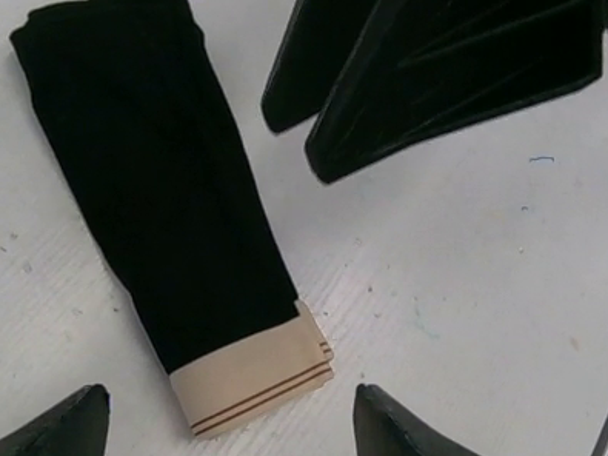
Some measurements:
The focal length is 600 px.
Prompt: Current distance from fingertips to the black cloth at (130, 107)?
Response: 20.3 cm.

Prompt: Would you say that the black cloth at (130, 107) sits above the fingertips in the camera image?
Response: Yes.

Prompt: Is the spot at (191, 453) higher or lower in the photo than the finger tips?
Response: Lower.

